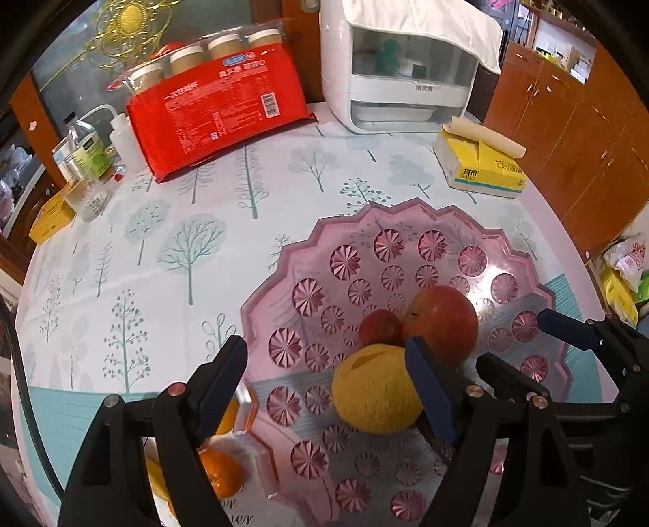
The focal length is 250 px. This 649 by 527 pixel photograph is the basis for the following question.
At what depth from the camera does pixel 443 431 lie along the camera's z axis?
0.217 feet

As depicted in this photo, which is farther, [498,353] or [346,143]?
[346,143]

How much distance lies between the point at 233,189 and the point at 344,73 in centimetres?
23.4

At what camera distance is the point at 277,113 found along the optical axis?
0.338 m

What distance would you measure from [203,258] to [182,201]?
12.0cm

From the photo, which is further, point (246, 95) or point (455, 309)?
point (246, 95)

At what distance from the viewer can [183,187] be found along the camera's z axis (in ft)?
1.065

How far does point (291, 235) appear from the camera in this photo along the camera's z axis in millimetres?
273

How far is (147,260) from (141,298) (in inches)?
2.18

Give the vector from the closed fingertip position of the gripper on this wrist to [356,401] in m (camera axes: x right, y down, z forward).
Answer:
(0.020, 0.041, 0.004)

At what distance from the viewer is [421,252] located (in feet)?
0.708

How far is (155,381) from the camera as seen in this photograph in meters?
0.194

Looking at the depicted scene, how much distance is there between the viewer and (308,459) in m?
0.133

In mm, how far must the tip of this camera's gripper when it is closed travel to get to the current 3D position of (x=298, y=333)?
56

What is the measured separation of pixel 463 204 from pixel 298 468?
350mm

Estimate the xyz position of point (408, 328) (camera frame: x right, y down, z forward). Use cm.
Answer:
(6.2, 3.8, 17.0)

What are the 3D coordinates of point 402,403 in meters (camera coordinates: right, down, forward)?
(0.046, 0.076, 0.127)

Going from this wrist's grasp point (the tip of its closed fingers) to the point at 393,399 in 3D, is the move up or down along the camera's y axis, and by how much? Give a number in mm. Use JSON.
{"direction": "down", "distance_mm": 37}

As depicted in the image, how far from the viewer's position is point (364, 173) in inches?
12.68

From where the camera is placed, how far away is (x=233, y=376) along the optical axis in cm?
9.6

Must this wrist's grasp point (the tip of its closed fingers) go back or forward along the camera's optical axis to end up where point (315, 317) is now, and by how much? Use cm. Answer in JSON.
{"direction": "forward", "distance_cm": 6.3}

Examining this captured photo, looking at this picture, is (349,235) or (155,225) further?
(155,225)

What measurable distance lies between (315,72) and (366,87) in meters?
0.195

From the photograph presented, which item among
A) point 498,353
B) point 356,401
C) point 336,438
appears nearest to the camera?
point 356,401

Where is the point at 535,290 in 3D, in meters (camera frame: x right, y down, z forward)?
(0.197, 0.014, 0.168)

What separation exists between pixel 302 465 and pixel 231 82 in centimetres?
45.3

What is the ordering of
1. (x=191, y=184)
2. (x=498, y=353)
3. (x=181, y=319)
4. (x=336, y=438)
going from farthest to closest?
1. (x=191, y=184)
2. (x=181, y=319)
3. (x=498, y=353)
4. (x=336, y=438)
